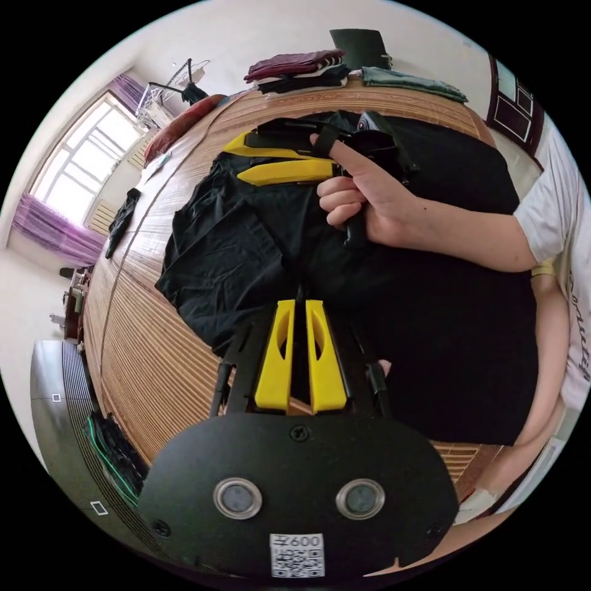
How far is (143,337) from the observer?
399 mm

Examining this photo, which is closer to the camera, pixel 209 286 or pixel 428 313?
pixel 428 313

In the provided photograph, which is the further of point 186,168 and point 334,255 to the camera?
point 186,168

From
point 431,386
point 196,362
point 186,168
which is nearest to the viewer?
point 431,386

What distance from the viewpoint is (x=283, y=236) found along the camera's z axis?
307mm

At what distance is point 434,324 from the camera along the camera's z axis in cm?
20.3

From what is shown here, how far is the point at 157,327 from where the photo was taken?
384mm

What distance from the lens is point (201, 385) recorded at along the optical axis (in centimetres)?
31.0

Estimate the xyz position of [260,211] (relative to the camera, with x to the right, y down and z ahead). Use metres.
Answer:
(-0.083, -0.195, 0.341)

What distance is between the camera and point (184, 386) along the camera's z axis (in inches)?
12.63

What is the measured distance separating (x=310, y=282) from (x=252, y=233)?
0.17 meters

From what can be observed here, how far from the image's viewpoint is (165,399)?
33.2 centimetres

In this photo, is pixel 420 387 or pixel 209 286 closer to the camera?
pixel 420 387

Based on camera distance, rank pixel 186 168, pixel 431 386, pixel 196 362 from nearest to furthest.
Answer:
1. pixel 431 386
2. pixel 196 362
3. pixel 186 168

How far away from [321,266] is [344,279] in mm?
42

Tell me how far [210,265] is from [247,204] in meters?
0.16

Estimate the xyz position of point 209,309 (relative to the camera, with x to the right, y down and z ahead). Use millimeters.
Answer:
(-177, 14, 318)

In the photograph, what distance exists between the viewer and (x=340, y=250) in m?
0.27

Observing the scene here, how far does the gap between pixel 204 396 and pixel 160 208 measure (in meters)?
0.75

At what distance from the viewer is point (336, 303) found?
25.3cm

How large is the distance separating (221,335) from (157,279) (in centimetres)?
35.0

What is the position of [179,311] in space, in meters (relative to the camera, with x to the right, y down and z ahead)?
(-0.273, 0.021, 0.343)

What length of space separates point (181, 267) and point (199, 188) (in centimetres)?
28.9
